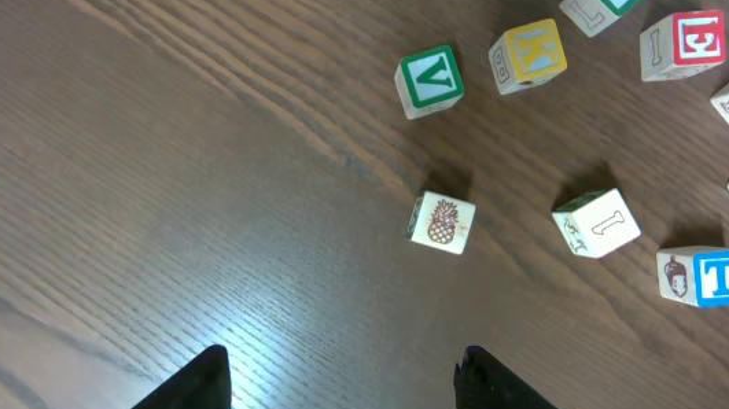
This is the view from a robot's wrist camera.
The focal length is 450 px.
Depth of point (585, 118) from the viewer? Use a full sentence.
From the viewpoint of this photo, point (585, 118) is 0.290 m away.
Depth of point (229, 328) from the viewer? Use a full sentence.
From the viewpoint of this photo, point (229, 328) is 0.279 m away.
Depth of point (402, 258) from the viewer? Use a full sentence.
From the viewpoint of this photo, point (402, 258) is 0.284 m away.
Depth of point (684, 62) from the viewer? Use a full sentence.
From the viewpoint of this photo, point (684, 62) is 0.261 m away.
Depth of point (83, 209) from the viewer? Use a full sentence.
From the viewpoint of this photo, point (83, 209) is 0.277 m away.
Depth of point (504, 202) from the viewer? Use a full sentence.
From the viewpoint of this photo, point (504, 202) is 0.287 m away.
